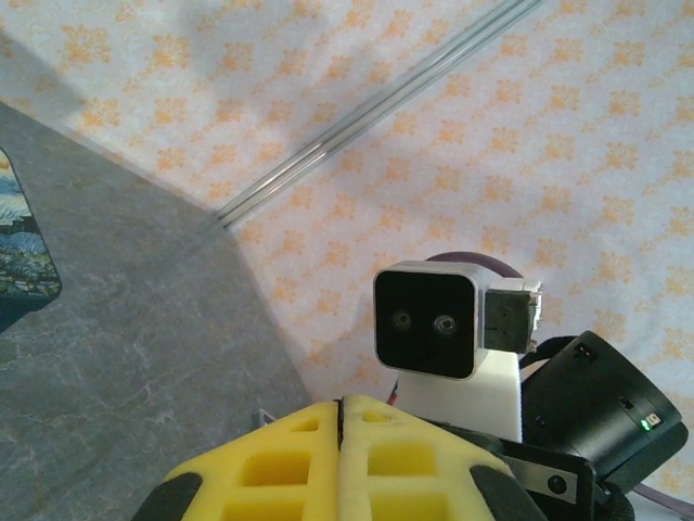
1. What distance is the surface at column 506, row 84 from the camera at?
78.1 cm
2. How far do you reckon the surface at column 641, row 269 is from the surface at column 668, row 384?
17.4 cm
3. Compare the depth of the surface at column 668, row 384 and the surface at column 627, row 51; which is closer to the camera?
The surface at column 668, row 384
4. Relative to the camera, is the surface at column 246, row 402 nearer than the surface at column 641, row 269?
Yes
